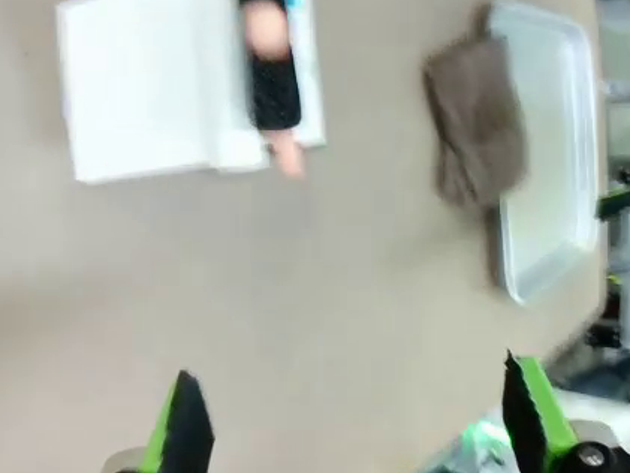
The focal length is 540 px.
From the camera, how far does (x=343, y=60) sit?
424mm

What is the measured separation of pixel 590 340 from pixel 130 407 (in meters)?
2.028

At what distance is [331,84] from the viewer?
1.370 feet

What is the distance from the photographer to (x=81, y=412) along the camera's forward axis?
0.975 ft

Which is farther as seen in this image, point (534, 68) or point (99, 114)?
point (534, 68)

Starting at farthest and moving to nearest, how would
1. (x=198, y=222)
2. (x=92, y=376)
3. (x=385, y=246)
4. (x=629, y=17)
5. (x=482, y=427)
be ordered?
(x=629, y=17), (x=482, y=427), (x=385, y=246), (x=198, y=222), (x=92, y=376)

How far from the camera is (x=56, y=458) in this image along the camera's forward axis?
0.934ft

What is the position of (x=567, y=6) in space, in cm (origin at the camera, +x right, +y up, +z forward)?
(39.7, 37.0, 74.4)

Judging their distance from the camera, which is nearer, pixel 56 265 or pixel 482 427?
pixel 56 265

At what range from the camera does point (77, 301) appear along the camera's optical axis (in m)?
0.295

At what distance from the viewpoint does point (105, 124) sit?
27.8 cm

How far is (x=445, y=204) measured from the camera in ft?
1.747

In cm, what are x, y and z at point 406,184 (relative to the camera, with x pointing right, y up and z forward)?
(8.3, 4.8, 48.9)

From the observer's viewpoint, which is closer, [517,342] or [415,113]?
[415,113]

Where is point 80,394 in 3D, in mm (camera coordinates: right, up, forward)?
(-143, -94, 297)

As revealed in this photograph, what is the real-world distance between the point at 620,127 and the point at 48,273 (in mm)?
3277

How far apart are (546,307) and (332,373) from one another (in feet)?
1.434

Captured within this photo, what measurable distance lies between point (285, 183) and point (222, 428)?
7.25 inches

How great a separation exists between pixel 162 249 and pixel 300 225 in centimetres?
11.4

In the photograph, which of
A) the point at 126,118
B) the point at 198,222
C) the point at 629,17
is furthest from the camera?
the point at 629,17

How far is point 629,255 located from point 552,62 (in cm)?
135.8

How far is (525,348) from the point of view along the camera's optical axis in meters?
0.695

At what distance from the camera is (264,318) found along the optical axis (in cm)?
38.9
